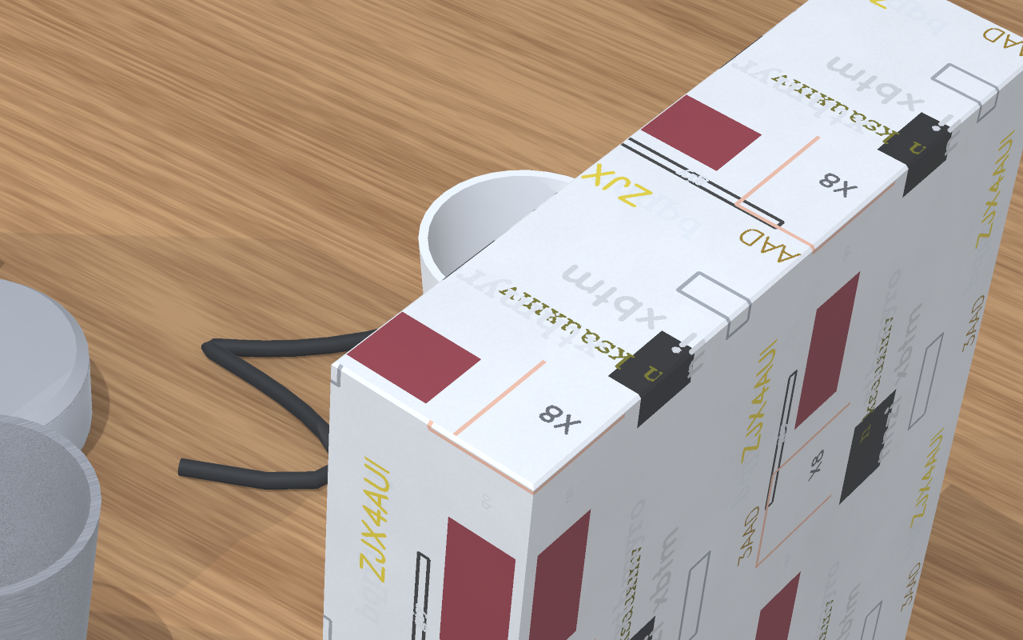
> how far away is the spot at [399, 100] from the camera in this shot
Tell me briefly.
Roughly 112.3 cm.
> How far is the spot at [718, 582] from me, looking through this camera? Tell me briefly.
It's roughly 69.8 cm from the lens.
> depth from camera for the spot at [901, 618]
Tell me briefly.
I'd say 84.2 cm.
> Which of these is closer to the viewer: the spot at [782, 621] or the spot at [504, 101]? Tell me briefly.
I'd say the spot at [782, 621].
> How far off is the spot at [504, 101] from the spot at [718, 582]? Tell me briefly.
About 45.7 cm apart.
